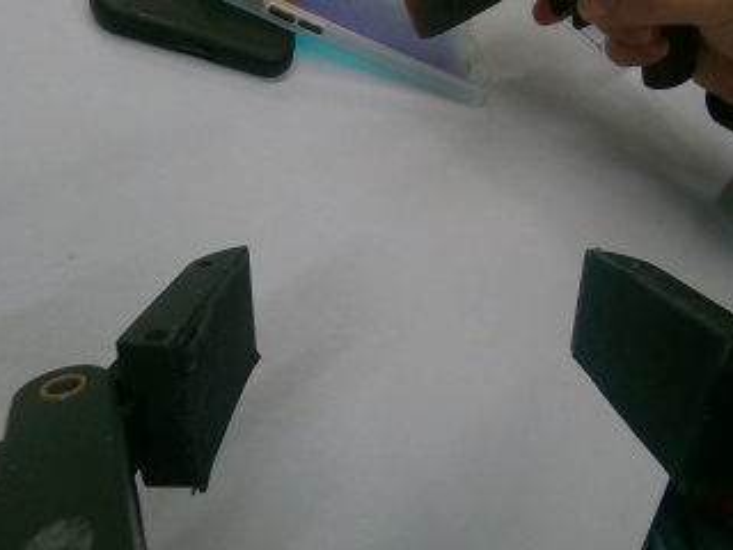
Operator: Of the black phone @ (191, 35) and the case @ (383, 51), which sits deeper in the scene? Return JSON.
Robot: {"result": "case"}
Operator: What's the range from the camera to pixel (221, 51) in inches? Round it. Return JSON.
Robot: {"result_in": 8}
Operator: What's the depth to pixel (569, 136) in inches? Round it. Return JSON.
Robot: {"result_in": 11}
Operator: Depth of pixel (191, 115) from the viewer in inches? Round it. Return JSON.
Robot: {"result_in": 7}
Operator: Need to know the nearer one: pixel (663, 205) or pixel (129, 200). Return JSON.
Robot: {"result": "pixel (129, 200)"}
